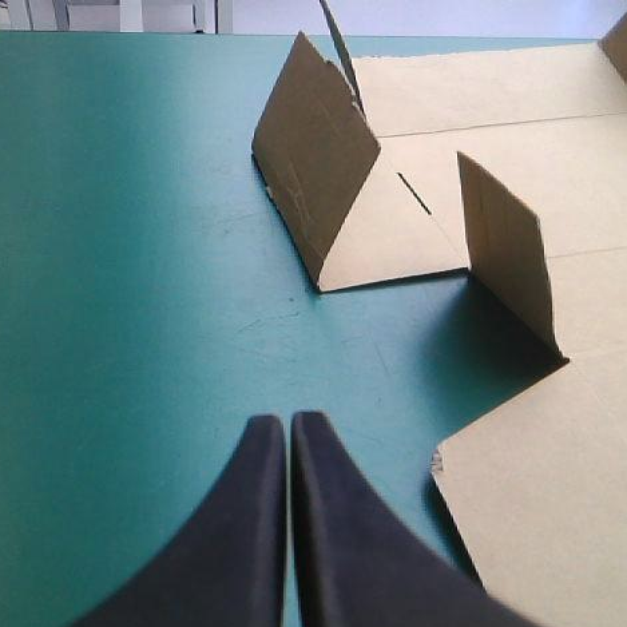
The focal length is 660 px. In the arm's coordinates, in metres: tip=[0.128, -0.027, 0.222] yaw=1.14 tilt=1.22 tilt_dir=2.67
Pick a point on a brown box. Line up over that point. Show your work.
Brown box: at (607, 508)
Spot straight below the gripper: below the image
Offset right in the image ≈ 0.158 m
Offset up in the image ≈ 0.086 m
Image right, in the arm's axes = (cos(yaw), sin(yaw)) = (cos(1.14), sin(1.14)) = (0.418, 0.909)
Image up, in the arm's axes = (-sin(yaw), cos(yaw)) = (-0.909, 0.418)
Move = offset right × image right + offset up × image up = 0.158 × (0.418, 0.909) + 0.086 × (-0.909, 0.418) = (-0.012, 0.180) m
Target = tip + move = (0.128, -0.027) + (-0.012, 0.180) = (0.116, 0.153) m
Length of the move = √((-0.012)² + 0.180²) = 0.180 m
Already lined up (within 0.02 m)? 0.180 ≥ 0.02, so no
